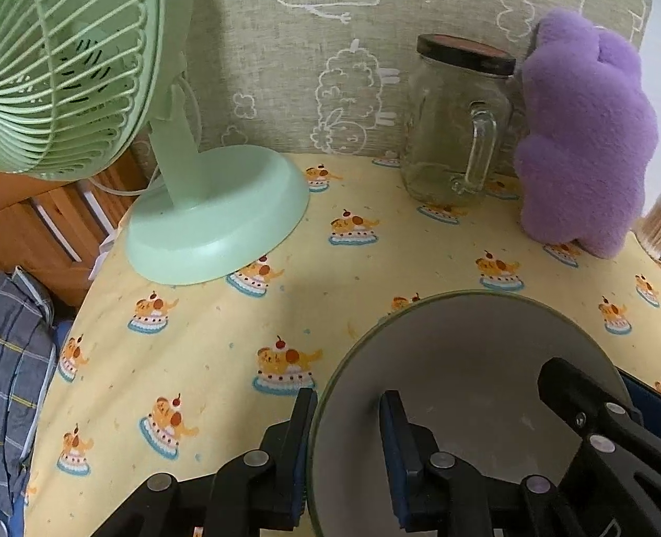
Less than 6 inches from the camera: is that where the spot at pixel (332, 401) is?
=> yes
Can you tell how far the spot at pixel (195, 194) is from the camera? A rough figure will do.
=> about 24 centimeters
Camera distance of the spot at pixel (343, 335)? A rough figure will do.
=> about 19 centimeters
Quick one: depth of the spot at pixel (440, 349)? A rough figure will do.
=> about 12 centimeters
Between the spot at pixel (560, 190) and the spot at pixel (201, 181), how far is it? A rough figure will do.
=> about 28 centimeters
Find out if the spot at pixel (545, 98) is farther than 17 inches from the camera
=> no
